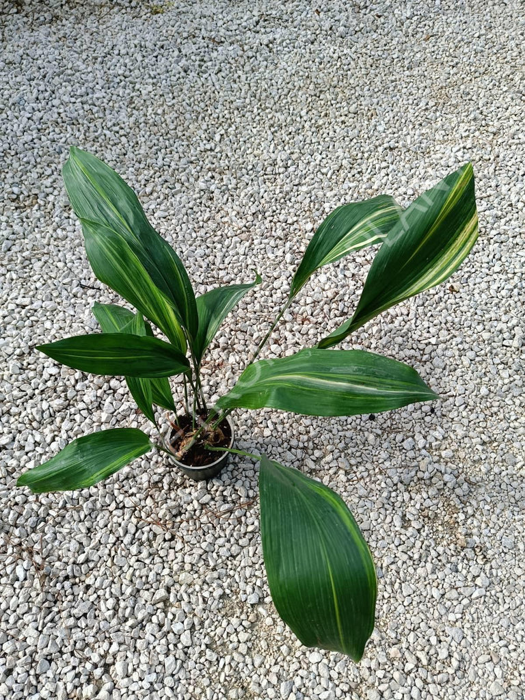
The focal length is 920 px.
Q: How far from the camera would you say the black plastic pot is? (in meters)
A: That's 1.74 m.
Q: Does the leaf stem near [270, 331] sit beyond the 3 m mark from the camera?
A: no
Q: The pot rim near [217, 460] is further than the green leaf near [328, 384] by how much? (in meters)
A: About 0.41 m further away.
Q: If I'm looking through this camera, how far away is the potted plant near [290, 382]? (in meters)
A: Around 1.37 m.
Q: Of point [312, 528] and point [425, 576], which has the smaller depth?
A: Point [312, 528] is closest.
Q: What's the z-distance of point [290, 331] from the camera? (in meters)
A: Somewhere near 2.06 m.
Q: From the camera, how far is point [67, 247]? (in meters)
A: Around 2.19 m.
